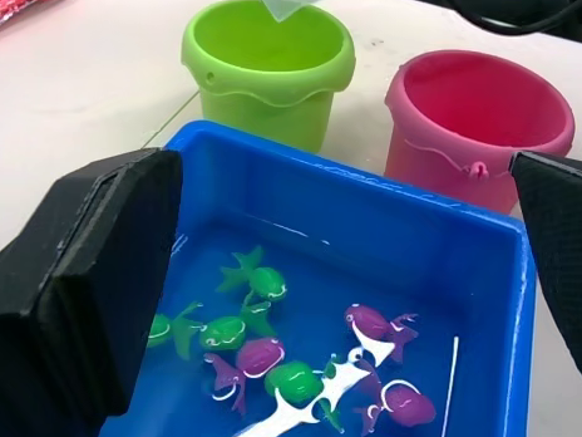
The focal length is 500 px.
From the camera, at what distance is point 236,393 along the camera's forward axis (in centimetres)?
24.8

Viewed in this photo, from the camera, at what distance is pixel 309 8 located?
36.1cm

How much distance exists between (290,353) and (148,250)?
19.6 centimetres

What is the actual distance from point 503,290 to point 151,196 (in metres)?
0.20

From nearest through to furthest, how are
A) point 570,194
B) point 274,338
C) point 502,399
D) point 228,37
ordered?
1. point 570,194
2. point 502,399
3. point 274,338
4. point 228,37

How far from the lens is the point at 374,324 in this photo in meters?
0.27

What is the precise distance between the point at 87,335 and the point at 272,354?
197 mm

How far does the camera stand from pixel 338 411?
241 mm

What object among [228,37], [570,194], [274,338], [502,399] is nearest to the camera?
[570,194]

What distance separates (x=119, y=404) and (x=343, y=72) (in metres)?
0.28

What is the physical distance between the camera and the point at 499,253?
0.24 m

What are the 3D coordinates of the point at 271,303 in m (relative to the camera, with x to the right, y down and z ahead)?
(-0.011, 0.047, 0.283)

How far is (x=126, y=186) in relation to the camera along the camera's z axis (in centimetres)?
7.2

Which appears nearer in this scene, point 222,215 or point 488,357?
point 488,357

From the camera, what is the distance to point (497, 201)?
289 millimetres

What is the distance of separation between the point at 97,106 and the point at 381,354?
0.32m

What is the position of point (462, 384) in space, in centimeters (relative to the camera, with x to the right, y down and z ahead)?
(8.3, 8.0, 23.7)

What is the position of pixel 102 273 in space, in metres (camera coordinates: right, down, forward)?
(-0.024, 0.007, 0.063)

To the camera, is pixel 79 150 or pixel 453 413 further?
pixel 79 150

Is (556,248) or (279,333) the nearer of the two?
(556,248)

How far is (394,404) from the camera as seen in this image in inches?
9.35

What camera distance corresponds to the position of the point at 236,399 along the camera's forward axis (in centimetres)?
24.6

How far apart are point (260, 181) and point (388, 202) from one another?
0.244 ft
